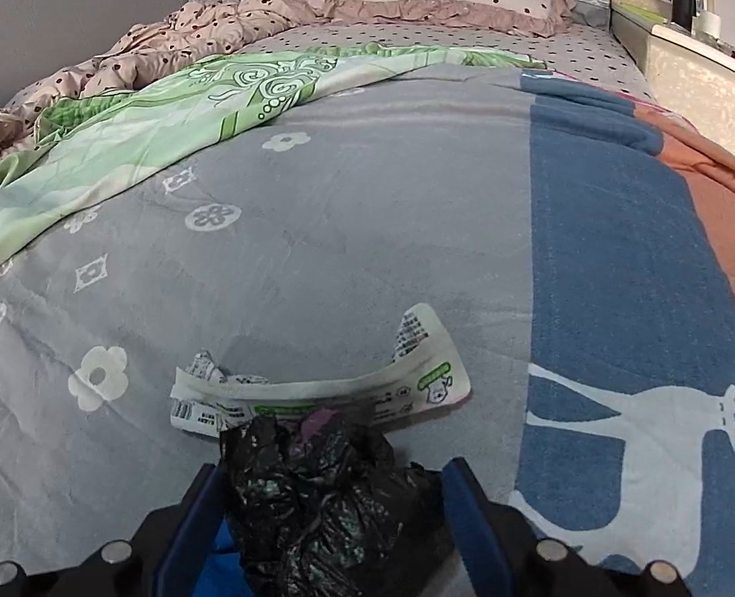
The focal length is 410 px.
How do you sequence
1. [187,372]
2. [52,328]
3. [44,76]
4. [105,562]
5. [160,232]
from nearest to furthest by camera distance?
[105,562]
[187,372]
[52,328]
[160,232]
[44,76]

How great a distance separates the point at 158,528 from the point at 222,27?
152.1 cm

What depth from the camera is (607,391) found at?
151mm

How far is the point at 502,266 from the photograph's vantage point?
0.705 feet

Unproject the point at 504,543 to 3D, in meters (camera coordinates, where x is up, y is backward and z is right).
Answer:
(-0.050, -0.073, 0.031)

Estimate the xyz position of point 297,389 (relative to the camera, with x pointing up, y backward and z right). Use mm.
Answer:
(-35, -156, -27)

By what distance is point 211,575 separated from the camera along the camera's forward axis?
10.5cm

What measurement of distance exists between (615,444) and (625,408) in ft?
0.06

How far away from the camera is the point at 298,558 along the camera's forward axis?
9.4 cm

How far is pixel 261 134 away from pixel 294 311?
0.905 ft

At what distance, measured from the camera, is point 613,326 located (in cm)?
17.3

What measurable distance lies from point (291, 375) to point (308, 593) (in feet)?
0.35

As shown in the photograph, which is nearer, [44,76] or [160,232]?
[160,232]

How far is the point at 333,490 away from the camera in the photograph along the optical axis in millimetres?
107

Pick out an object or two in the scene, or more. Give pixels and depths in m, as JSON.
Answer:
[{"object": "black bag", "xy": [326, 527], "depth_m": 0.099}]

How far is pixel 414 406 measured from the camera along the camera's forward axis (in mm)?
155

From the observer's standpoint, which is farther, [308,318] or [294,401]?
[308,318]

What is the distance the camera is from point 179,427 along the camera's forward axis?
0.565 ft
